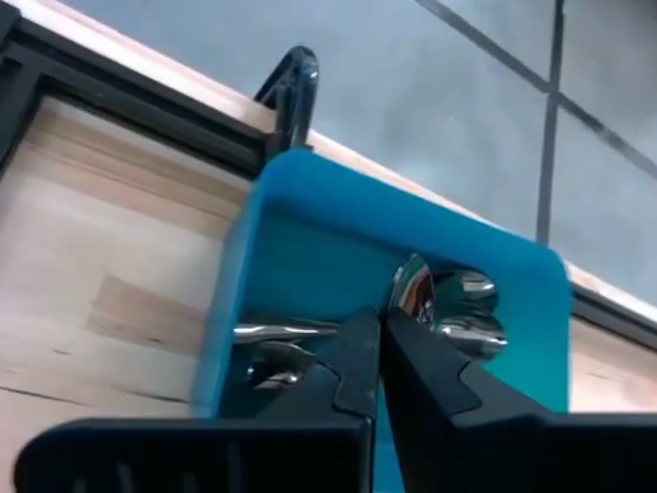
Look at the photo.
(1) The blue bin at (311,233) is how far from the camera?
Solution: Approximately 0.8 feet.
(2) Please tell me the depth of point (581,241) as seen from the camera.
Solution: The camera is 6.0 feet from point (581,241).
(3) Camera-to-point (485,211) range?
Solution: Roughly 5.2 feet from the viewpoint.
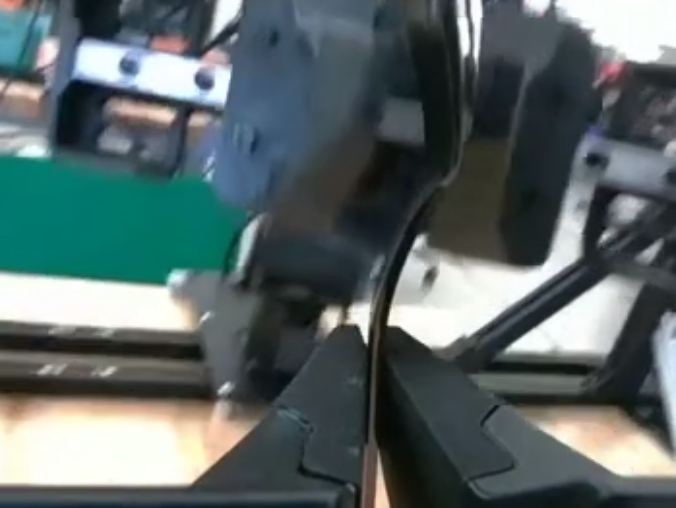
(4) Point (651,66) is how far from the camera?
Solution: Approximately 0.6 feet.
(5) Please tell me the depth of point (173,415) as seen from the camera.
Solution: The camera is 1.5 feet from point (173,415).
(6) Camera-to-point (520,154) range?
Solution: Roughly 0.5 feet from the viewpoint.
